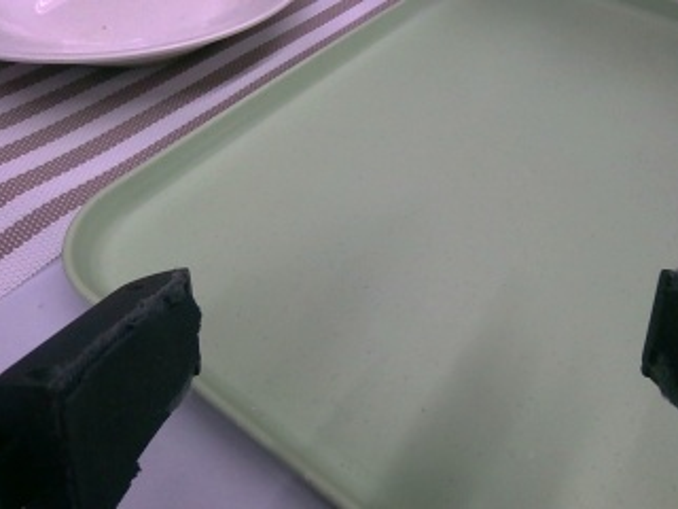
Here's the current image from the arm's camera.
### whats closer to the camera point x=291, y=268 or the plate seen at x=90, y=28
point x=291, y=268

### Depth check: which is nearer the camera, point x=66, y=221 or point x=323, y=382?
point x=323, y=382

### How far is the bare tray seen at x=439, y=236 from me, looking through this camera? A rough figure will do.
about 0.19 m

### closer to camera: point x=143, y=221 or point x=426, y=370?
point x=426, y=370

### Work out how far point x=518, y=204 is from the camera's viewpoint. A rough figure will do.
about 0.20 m

